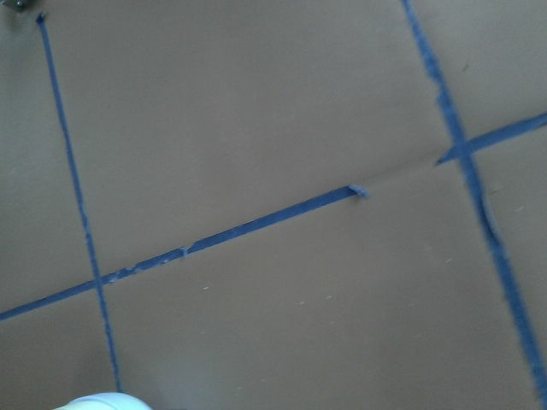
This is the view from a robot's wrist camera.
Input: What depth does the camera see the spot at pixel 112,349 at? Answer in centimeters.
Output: approximately 43.1 cm
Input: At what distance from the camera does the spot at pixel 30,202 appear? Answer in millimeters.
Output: approximately 494 mm
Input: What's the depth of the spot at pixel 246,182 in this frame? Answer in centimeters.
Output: approximately 38.0 cm
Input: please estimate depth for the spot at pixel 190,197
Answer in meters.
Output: approximately 0.404 m
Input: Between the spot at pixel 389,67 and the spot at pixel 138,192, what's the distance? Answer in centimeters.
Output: approximately 28.3 cm
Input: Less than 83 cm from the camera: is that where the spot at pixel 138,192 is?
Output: yes
